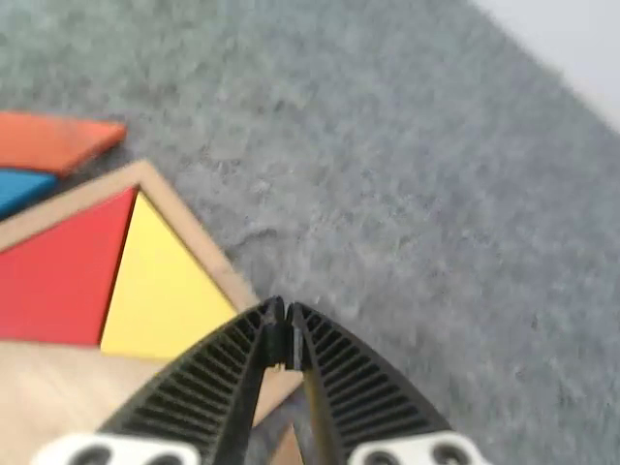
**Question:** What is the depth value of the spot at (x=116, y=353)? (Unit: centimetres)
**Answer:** 16.9 centimeters

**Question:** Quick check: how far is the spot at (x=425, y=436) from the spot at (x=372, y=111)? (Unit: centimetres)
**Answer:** 20.8 centimeters

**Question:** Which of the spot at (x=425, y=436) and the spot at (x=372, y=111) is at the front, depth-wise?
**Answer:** The spot at (x=425, y=436)

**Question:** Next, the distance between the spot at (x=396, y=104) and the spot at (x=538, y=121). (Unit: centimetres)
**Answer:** 10.9 centimeters

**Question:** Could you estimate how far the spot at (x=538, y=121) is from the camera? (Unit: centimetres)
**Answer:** 30.0 centimeters

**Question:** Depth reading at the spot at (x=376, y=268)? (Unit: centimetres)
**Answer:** 21.9 centimeters

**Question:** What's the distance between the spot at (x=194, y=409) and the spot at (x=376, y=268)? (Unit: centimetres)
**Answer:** 14.5 centimeters

